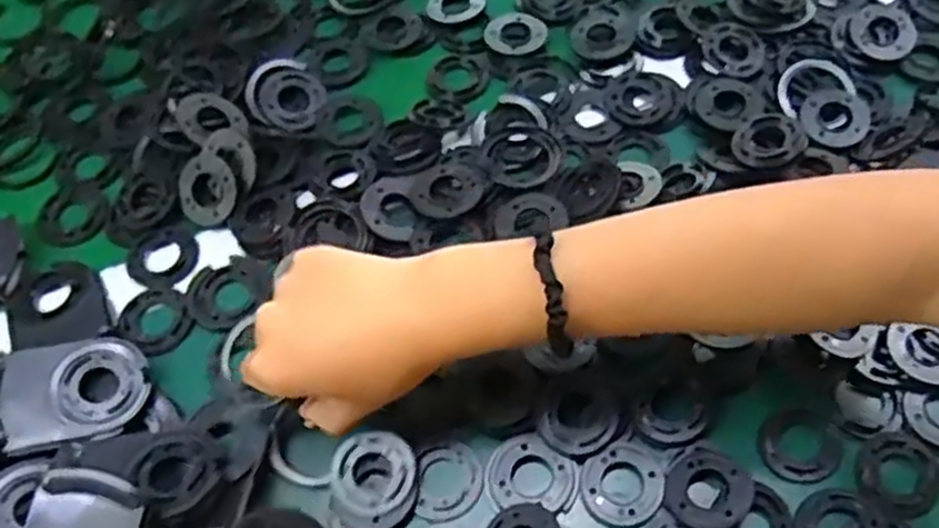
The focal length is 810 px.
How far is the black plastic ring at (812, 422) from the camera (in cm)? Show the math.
Endpoints: (756, 445), (843, 445)
Physical size ≈ 4.8 cm
Size in the image = 843 - 756 = 87 px
Depth = focal length * physical size / size in the image = 810 * 4.8 / 87 = 44.7 cm
